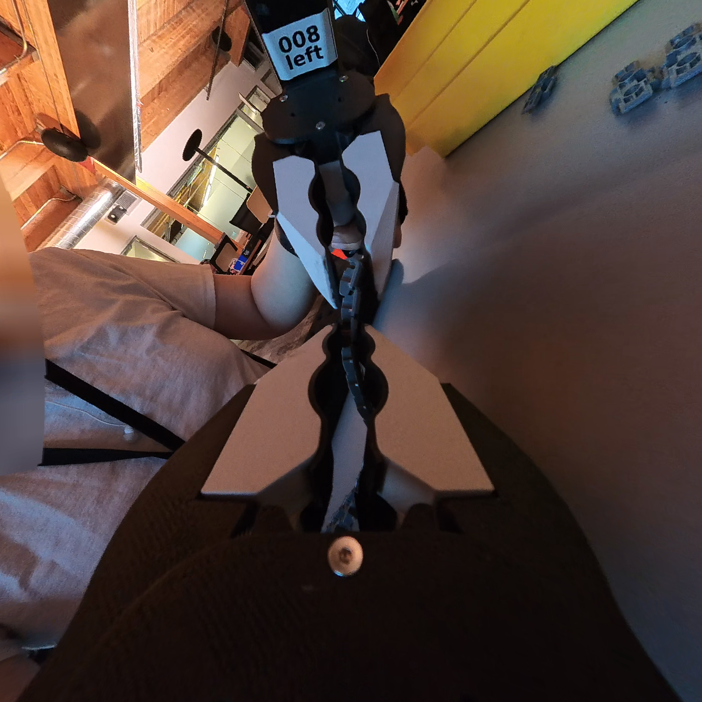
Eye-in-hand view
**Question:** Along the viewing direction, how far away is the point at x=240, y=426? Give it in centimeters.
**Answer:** 8.0cm

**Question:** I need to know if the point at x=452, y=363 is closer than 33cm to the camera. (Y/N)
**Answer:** Y

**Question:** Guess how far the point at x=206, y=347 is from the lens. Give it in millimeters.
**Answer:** 367mm

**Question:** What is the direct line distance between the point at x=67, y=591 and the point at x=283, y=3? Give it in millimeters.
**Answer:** 430mm

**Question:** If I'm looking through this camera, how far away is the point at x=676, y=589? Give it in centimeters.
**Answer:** 7.1cm

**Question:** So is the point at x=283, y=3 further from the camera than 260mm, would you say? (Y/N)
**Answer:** N

